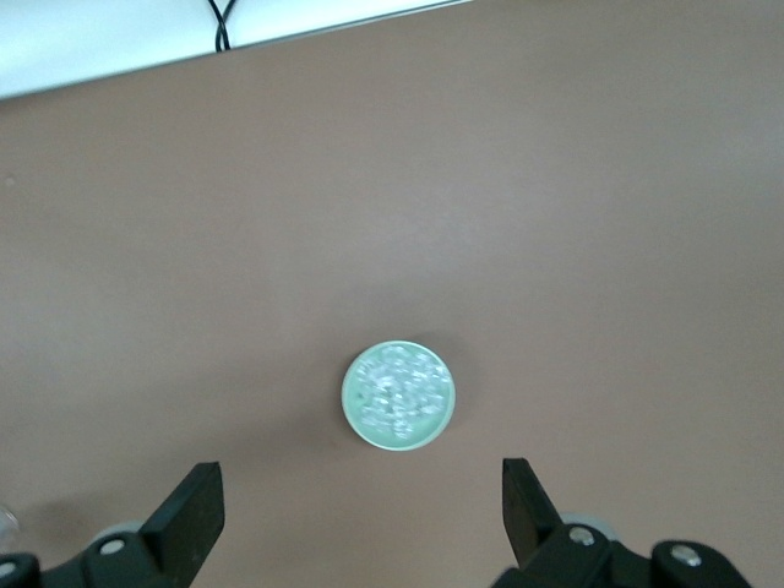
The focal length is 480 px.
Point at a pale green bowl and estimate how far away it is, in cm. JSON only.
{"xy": [429, 428], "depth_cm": 58.7}
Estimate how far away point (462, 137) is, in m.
0.62
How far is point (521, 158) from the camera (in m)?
0.62
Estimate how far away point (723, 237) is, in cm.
63.9
